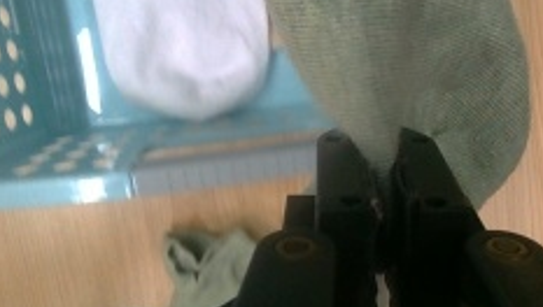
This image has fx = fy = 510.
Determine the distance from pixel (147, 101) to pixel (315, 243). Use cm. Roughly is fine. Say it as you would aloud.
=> nineteen centimetres
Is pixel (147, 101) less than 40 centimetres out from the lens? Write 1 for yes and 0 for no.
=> 1
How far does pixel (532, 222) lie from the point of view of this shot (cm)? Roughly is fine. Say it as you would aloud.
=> thirty centimetres
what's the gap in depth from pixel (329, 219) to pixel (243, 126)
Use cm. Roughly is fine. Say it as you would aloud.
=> sixteen centimetres
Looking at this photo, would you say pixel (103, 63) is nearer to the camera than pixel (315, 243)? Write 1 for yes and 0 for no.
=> 0
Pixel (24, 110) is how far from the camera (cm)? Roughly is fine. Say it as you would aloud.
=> twenty-five centimetres
